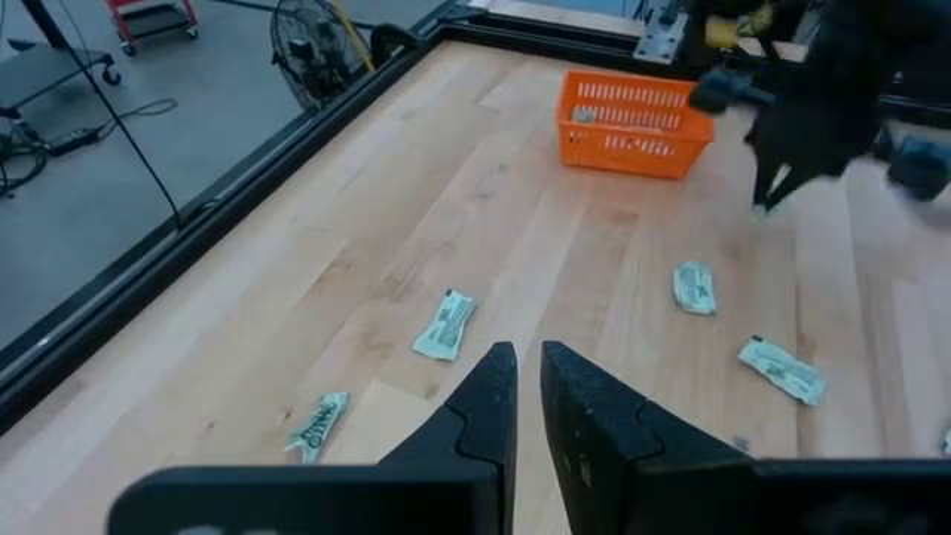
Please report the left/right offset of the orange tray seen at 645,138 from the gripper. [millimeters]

146 mm to the right

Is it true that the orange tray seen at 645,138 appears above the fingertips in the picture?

yes

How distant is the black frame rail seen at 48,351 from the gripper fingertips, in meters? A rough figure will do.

roughly 0.40 m

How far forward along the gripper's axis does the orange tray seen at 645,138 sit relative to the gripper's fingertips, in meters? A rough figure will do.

roughly 0.38 m

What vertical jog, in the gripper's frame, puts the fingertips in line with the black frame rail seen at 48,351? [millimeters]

115 mm down

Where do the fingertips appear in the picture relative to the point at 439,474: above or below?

above

